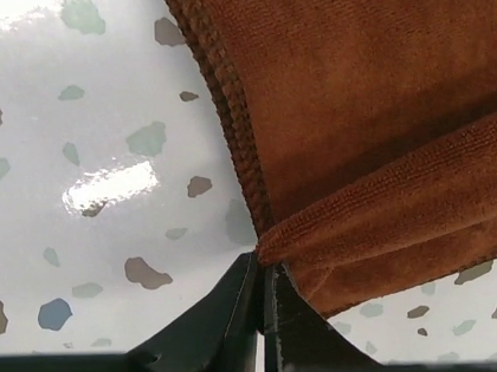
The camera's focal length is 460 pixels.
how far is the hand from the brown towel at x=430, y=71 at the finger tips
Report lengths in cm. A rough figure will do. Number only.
9

